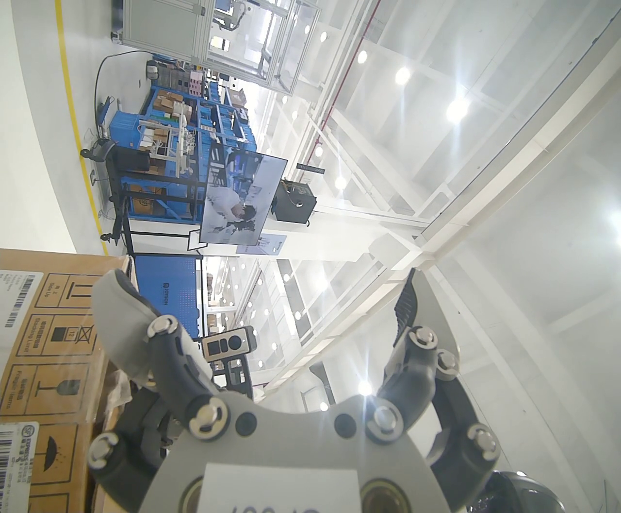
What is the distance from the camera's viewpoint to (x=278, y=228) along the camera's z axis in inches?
168.55

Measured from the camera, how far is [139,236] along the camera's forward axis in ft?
11.569

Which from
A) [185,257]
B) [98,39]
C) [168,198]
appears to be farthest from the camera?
[185,257]

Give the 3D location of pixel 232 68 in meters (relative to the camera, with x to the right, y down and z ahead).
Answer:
(-0.782, -2.332, 2.704)

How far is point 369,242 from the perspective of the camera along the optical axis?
573.6 cm

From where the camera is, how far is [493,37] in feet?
18.345

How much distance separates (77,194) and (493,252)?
8347 mm

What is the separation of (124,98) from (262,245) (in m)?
2.921

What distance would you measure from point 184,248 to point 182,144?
73.84 inches

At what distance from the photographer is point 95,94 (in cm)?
195.4

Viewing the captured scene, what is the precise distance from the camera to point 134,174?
7.803 ft

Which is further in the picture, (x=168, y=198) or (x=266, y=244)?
(x=266, y=244)

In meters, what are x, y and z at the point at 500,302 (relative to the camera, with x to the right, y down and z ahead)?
(5.625, 1.140, 6.141)

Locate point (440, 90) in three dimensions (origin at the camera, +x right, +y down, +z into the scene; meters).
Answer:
(4.600, -5.464, 7.058)

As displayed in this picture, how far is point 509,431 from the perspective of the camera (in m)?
6.122

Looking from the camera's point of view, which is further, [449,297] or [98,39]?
[449,297]

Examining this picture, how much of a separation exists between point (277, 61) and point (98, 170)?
248.2cm

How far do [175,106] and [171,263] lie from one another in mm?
3210

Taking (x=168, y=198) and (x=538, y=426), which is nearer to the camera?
(x=168, y=198)

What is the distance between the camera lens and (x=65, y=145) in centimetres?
154.9

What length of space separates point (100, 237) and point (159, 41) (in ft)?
7.121

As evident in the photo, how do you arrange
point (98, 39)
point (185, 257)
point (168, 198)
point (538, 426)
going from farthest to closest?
point (538, 426) > point (185, 257) > point (168, 198) > point (98, 39)

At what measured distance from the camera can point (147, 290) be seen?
3.462m
